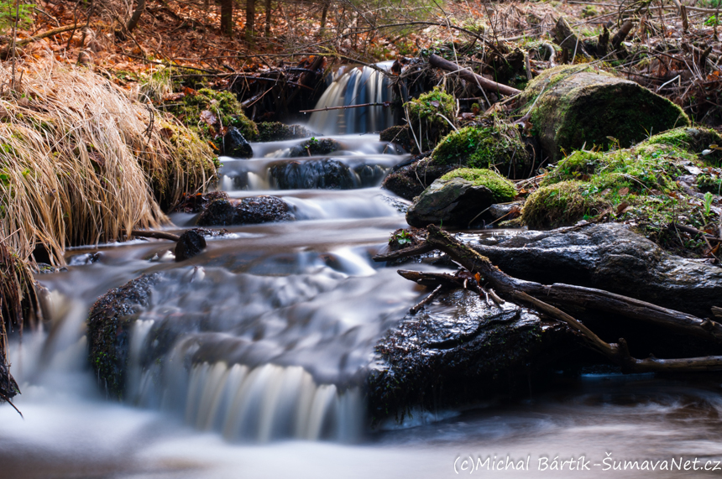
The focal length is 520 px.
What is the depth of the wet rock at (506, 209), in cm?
478.9
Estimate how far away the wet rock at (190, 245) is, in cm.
410.5
